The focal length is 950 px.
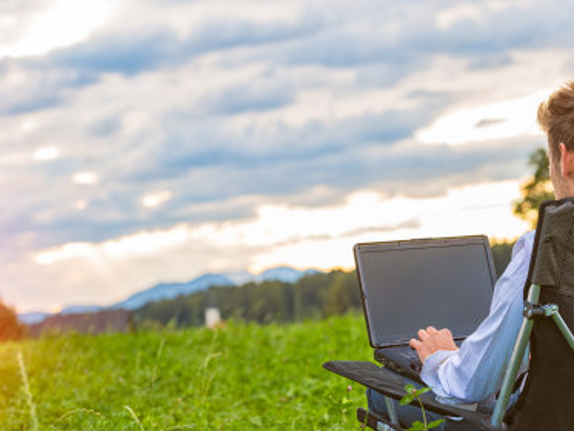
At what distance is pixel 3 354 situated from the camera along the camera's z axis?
10.7m

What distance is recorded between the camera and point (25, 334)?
15.5 metres

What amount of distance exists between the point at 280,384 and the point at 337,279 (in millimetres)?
6578

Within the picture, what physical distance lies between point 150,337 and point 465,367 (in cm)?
770

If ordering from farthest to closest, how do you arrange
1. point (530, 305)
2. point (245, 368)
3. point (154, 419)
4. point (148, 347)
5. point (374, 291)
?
1. point (148, 347)
2. point (245, 368)
3. point (154, 419)
4. point (374, 291)
5. point (530, 305)

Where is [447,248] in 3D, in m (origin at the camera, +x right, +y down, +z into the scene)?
(0.67, 0.14, 3.98)

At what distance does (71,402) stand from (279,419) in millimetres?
1676

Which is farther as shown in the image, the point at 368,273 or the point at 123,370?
the point at 123,370

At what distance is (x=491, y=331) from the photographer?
10.0ft

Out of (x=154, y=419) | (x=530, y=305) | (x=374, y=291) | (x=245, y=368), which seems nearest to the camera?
(x=530, y=305)

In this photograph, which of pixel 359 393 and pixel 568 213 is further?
pixel 359 393

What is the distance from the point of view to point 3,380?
341 inches

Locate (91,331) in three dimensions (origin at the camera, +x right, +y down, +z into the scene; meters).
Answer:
(-2.40, 1.42, 11.69)

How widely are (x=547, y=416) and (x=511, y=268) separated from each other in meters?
0.49

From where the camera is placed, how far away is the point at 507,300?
3.04 m

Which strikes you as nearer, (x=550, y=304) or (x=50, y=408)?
(x=550, y=304)

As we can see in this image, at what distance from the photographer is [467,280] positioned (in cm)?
397

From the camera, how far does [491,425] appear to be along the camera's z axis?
303cm

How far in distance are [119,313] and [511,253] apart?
39.6 feet

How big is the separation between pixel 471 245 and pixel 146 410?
3366mm

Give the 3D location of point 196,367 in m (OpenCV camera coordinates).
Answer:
(-0.82, 1.36, 8.57)

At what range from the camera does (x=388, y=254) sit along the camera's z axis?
12.5ft

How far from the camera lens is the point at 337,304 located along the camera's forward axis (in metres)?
14.4
